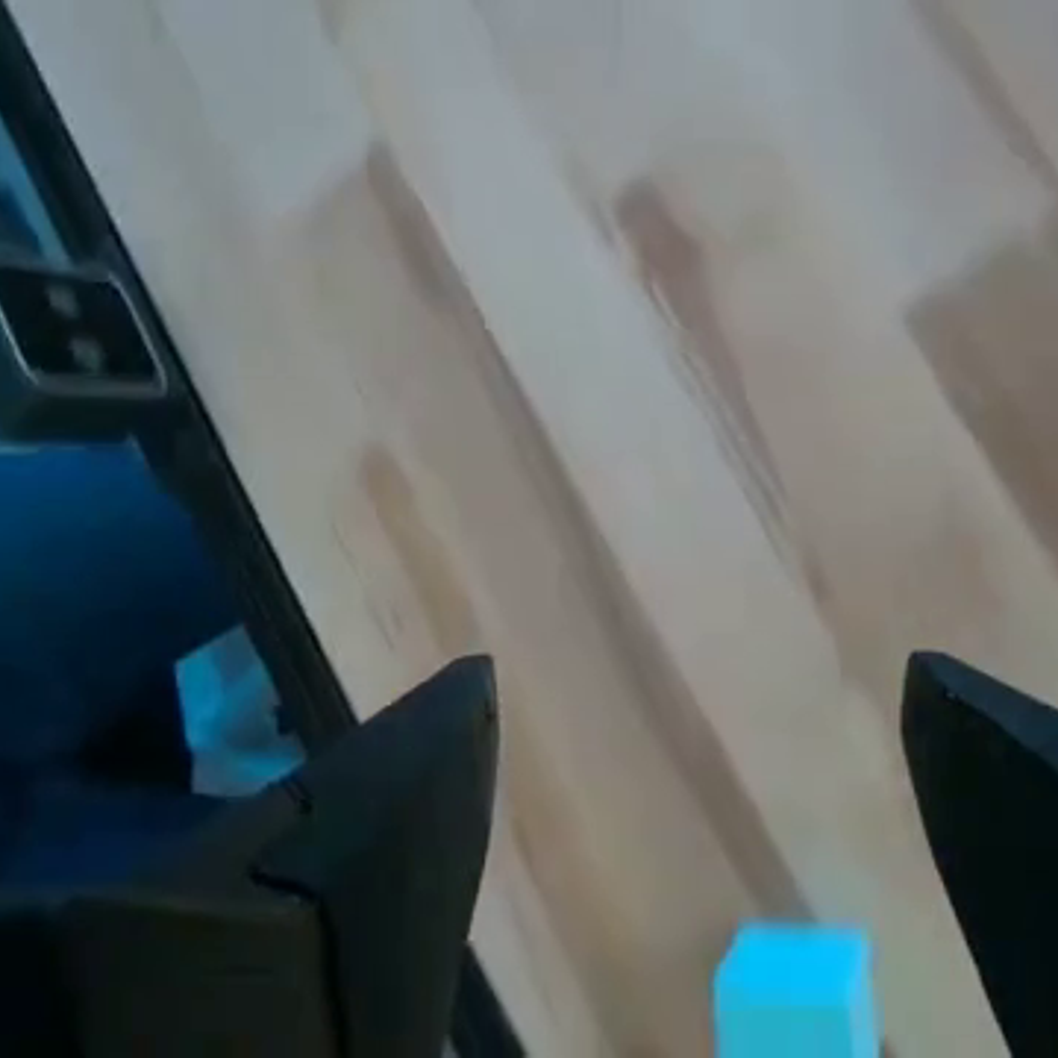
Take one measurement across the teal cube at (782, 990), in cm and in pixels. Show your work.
True size ~ 3.5 cm
Edges: (715, 990), (871, 990)
Size in the image = 871 - 715 = 156 px
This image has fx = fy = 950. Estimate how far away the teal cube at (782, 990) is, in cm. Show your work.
Distance = focal length * true size / size in the image = 950 * 3.5 / 156 = 21.3 cm
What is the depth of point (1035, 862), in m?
0.078
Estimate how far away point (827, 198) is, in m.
0.220
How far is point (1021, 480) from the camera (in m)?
0.208
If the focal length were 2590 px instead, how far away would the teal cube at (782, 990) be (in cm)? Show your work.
Distance = focal length * true size / size in the image = 2590 * 3.5 / 156 = 58.1 cm
